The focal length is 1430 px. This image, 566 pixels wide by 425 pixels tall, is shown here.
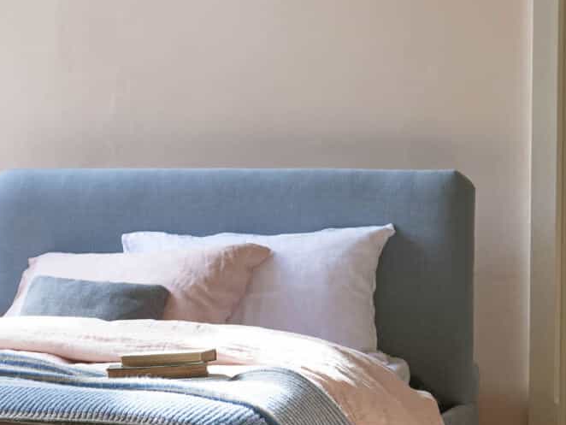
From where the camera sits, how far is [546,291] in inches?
181

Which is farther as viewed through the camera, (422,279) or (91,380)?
(422,279)

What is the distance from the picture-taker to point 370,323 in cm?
438

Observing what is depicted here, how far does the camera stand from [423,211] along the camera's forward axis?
452cm

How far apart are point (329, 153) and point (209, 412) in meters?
2.25

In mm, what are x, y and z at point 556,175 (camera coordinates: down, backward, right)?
(-114, -4598, 861)

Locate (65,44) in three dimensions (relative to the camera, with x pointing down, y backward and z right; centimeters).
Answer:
(-59, -507, -77)

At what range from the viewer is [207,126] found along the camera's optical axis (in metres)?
4.95

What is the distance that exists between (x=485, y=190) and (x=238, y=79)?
922 mm

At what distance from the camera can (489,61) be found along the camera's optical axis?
4.74m

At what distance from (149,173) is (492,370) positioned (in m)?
1.31

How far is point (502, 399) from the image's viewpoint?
4.70 m

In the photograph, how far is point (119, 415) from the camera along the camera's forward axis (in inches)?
106

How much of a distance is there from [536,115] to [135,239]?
135 centimetres

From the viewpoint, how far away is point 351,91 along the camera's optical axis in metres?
4.85

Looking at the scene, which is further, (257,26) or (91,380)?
(257,26)

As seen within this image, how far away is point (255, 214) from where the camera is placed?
4658 millimetres

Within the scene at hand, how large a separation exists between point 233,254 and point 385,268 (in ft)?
1.71

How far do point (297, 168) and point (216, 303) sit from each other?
78 centimetres

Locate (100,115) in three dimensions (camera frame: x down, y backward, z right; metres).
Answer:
(-0.34, -5.04, -0.64)

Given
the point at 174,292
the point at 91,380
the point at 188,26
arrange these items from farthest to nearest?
the point at 188,26, the point at 174,292, the point at 91,380

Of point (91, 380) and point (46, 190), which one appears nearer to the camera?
point (91, 380)

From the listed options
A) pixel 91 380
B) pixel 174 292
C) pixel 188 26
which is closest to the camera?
pixel 91 380
